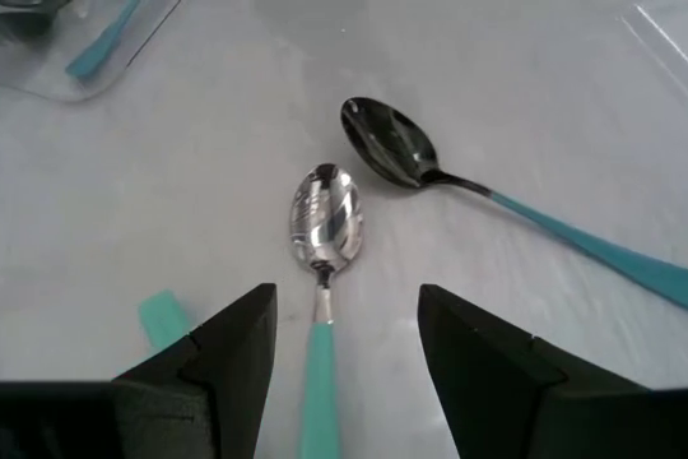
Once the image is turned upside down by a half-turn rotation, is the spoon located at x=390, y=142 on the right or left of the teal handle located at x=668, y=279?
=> right
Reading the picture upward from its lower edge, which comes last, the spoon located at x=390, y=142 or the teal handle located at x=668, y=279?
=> the spoon
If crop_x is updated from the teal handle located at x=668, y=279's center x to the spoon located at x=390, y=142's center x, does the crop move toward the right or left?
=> left
